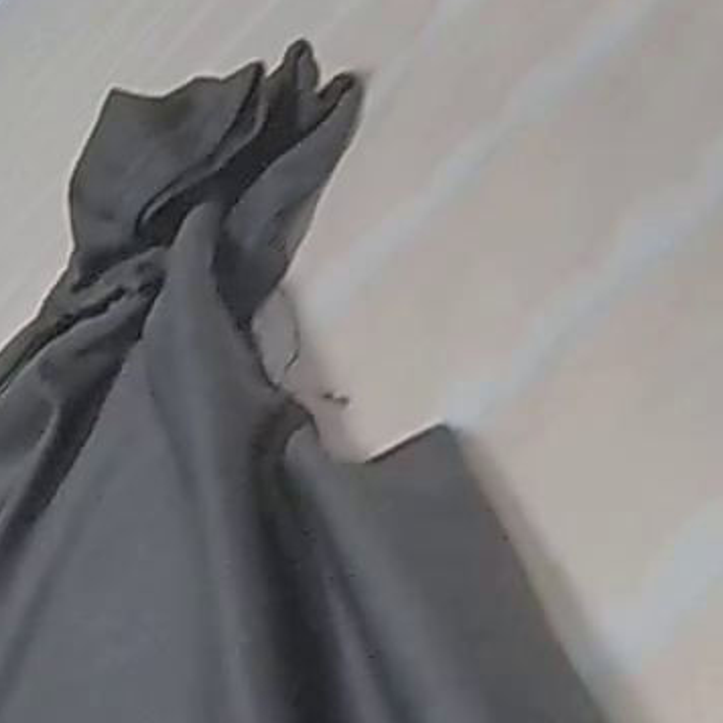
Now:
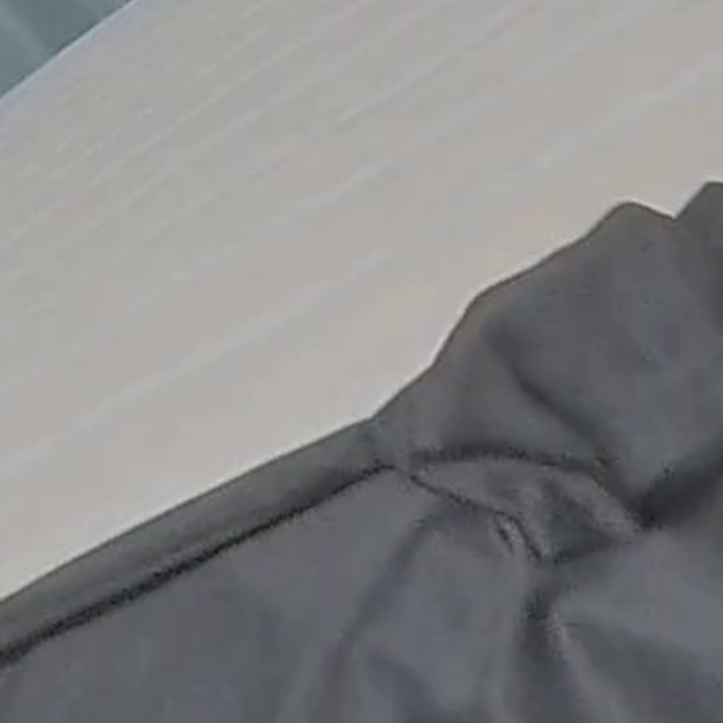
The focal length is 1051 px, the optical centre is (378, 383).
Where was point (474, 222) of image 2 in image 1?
hidden
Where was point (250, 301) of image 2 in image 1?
out of view
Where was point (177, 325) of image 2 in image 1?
out of view
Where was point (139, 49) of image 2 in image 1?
out of view
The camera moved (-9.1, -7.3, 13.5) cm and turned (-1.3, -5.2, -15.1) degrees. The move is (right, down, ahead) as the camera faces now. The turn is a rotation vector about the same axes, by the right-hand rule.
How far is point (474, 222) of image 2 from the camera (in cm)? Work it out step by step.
Match in image 1: hidden, so can't triangulate
Estimated depth ~ 37.2 cm
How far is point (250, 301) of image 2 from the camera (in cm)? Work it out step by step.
Match in image 1: out of view, so can't triangulate
Estimated depth ~ 43.4 cm
